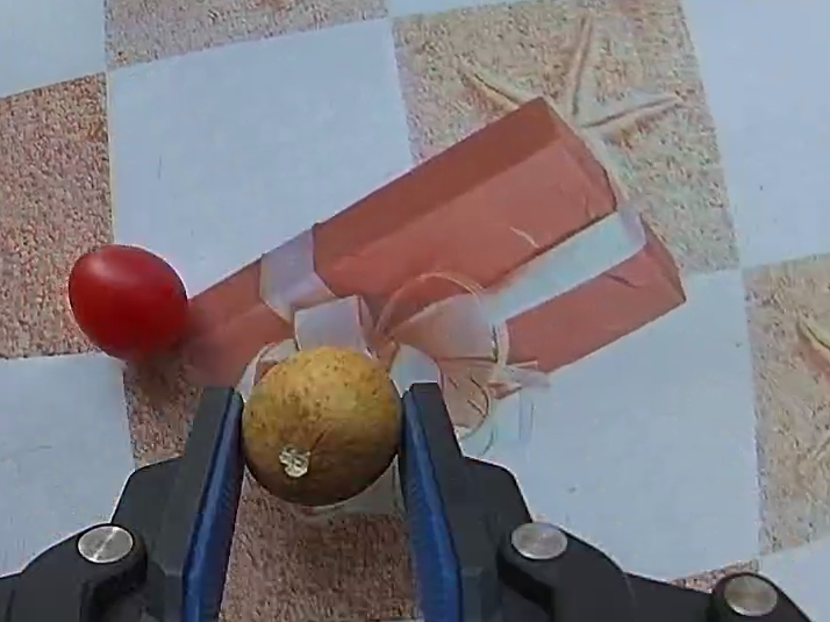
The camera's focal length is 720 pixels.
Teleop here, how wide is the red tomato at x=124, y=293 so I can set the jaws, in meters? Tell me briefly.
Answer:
That'd be about 0.023 metres.
